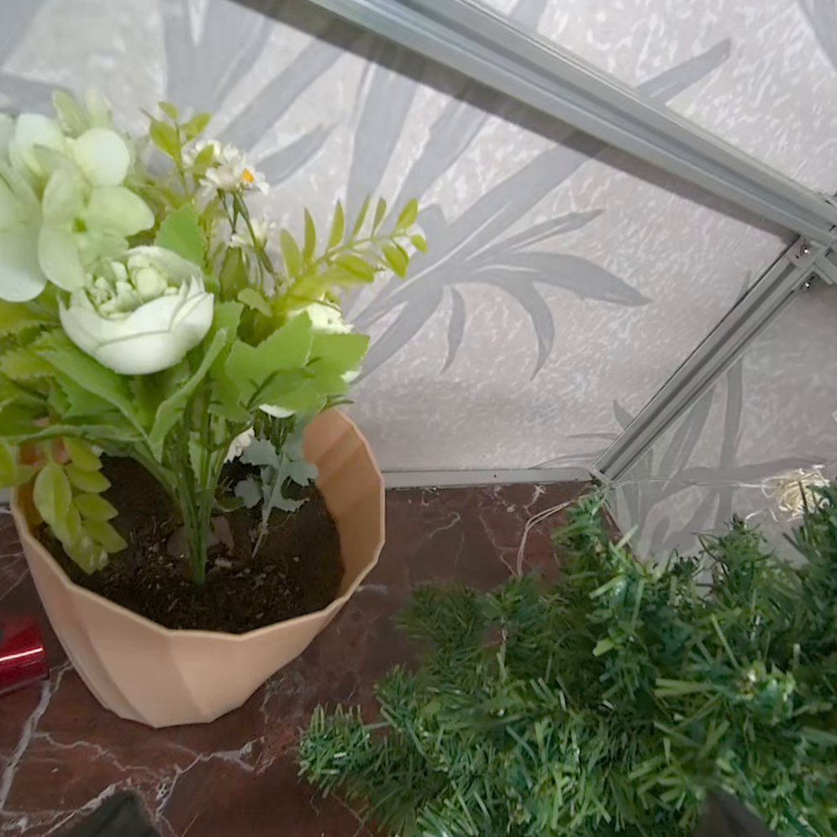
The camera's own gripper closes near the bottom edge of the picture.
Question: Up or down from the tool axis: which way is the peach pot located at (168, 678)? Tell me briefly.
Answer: Go down.

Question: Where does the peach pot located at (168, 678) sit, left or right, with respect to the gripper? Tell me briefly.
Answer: The peach pot located at (168, 678)? left.

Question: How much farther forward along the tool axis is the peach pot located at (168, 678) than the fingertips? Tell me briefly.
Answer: The peach pot located at (168, 678) is 0.162 m ahead.

